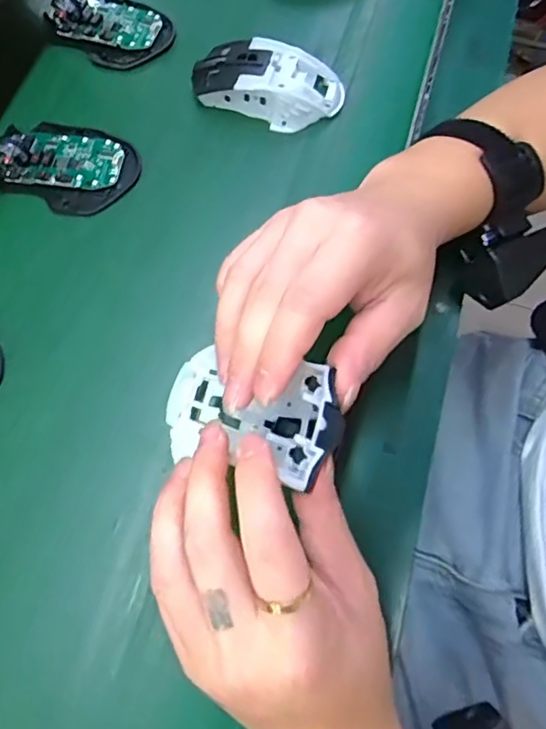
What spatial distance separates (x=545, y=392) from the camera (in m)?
0.49

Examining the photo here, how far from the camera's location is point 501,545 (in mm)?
459

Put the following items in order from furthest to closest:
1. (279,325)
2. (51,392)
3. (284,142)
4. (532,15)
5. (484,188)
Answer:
(532,15), (284,142), (51,392), (484,188), (279,325)

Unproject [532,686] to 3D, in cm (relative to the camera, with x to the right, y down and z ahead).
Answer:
(16.8, 20.4, 46.2)

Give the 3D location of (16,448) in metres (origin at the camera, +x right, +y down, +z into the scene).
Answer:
(-0.162, 0.050, 0.340)

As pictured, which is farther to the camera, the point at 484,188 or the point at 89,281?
the point at 89,281

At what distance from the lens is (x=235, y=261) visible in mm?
271

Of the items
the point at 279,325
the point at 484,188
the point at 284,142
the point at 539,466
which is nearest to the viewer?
the point at 279,325

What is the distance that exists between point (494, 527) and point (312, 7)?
1.490 feet

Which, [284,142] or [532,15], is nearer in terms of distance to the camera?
[284,142]

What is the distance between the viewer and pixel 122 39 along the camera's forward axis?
0.40m

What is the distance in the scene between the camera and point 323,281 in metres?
0.24

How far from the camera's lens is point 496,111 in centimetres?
34.1

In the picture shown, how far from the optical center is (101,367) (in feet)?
1.20

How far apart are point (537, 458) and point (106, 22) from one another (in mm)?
483

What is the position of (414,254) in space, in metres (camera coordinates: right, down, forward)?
(0.066, -0.055, 0.266)

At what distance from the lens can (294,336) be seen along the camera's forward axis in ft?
0.79

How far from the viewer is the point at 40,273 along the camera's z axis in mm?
361

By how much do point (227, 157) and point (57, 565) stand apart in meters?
0.29

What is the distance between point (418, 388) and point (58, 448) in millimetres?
228

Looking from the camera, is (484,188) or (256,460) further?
(484,188)

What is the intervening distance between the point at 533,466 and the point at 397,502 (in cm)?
15.6

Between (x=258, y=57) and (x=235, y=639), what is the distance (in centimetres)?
35.2
